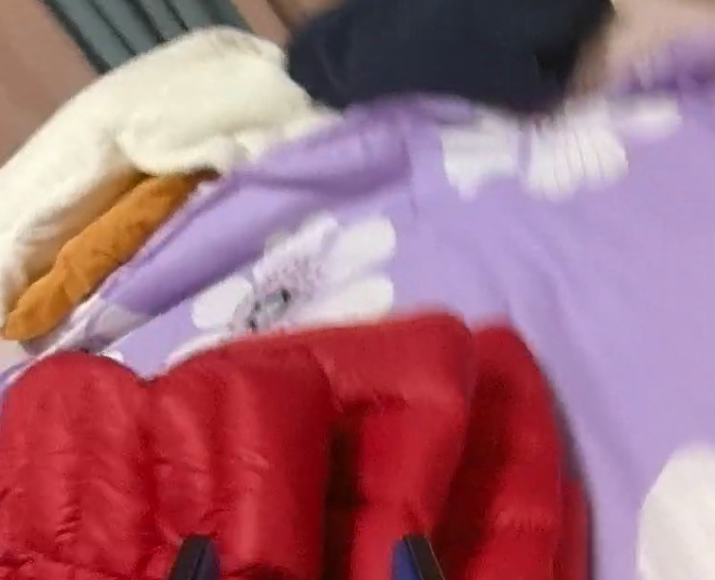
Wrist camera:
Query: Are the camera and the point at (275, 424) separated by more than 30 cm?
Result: no
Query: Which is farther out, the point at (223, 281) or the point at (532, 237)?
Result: the point at (223, 281)
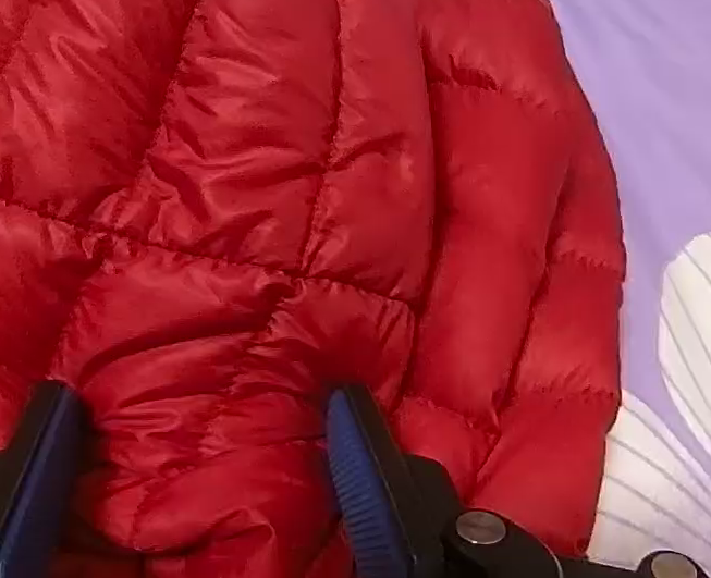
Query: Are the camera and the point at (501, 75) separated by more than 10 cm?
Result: yes
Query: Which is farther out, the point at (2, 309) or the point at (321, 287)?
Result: the point at (321, 287)
